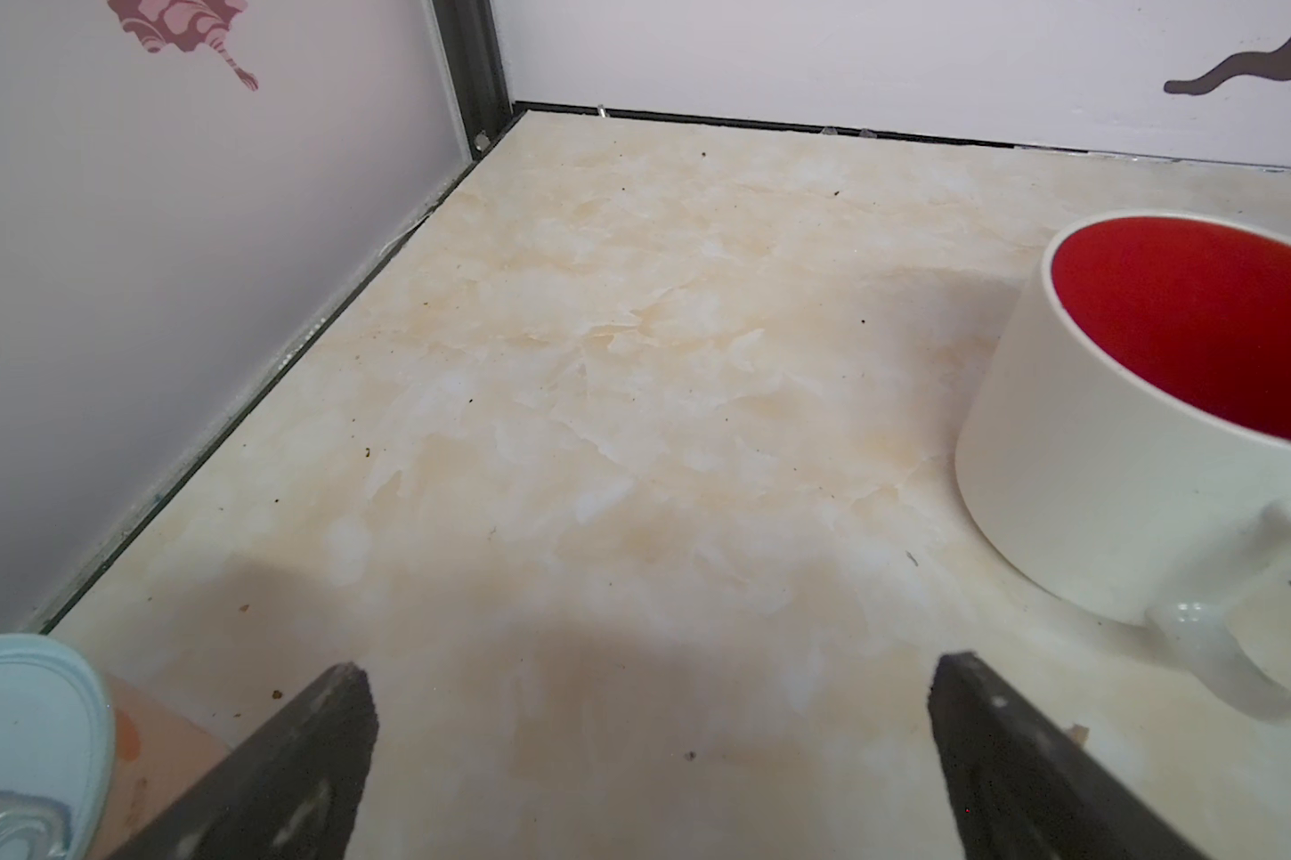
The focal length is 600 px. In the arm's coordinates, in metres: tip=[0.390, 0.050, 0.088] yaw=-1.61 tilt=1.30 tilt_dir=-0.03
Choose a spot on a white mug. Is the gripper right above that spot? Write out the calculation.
White mug: at (1108, 464)
Spot straight below the gripper: (657, 835)
Error right in the image: about 0.115 m
Error up in the image: about 0.057 m
Image right, in the arm's axes = (cos(yaw), sin(yaw)) = (cos(-1.61), sin(-1.61)) = (-0.039, -0.999)
Image up, in the arm's axes = (-sin(yaw), cos(yaw)) = (0.999, -0.039)
Move = error right * image right + error up * image up = 0.115 * (-0.039, -0.999) + 0.057 * (0.999, -0.039) = (0.052, -0.117) m
Target = tip + move = (0.390, 0.050) + (0.052, -0.117) = (0.442, -0.067) m
Length of the move = sqrt(0.052^2 + (-0.117)^2) = 0.128 m
Lined up (within 0.02 m)? 0.128 >= 0.02, so no
